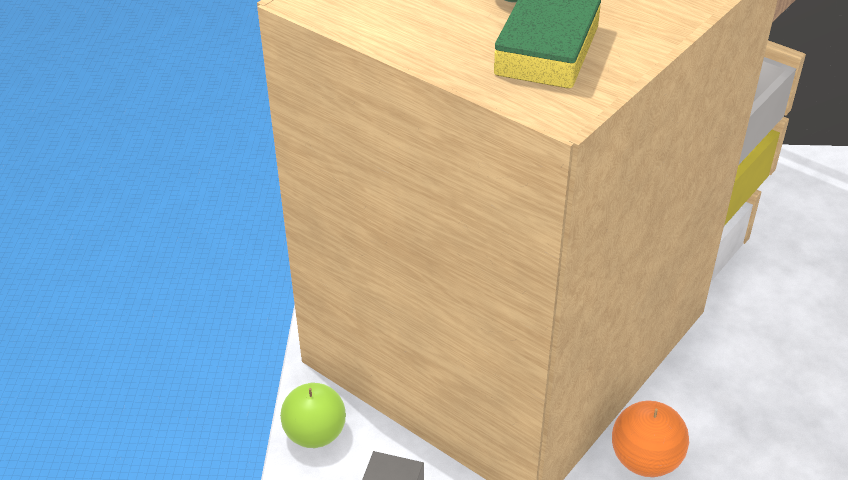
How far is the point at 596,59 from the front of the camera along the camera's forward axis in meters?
0.801

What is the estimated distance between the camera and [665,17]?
843 mm

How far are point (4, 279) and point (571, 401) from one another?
60.79 inches

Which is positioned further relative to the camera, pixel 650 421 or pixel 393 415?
pixel 393 415

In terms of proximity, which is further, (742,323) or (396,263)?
(742,323)

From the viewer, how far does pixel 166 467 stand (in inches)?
71.99

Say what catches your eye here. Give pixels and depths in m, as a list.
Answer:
- sponge (546, 40): 0.770 m

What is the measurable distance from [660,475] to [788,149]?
0.570 meters

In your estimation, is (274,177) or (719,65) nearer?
(719,65)

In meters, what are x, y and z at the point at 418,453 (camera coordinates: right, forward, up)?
(-0.005, 1.057, -0.206)

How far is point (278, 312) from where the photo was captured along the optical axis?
2090 mm

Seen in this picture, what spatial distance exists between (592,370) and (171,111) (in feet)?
5.980

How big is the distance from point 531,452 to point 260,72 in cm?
189.8

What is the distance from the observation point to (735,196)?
114.6 cm

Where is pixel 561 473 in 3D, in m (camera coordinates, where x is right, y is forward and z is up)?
(0.128, 1.019, -0.217)

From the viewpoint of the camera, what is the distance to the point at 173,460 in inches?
72.39

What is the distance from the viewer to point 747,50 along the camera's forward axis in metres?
0.927

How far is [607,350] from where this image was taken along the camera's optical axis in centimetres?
97.1
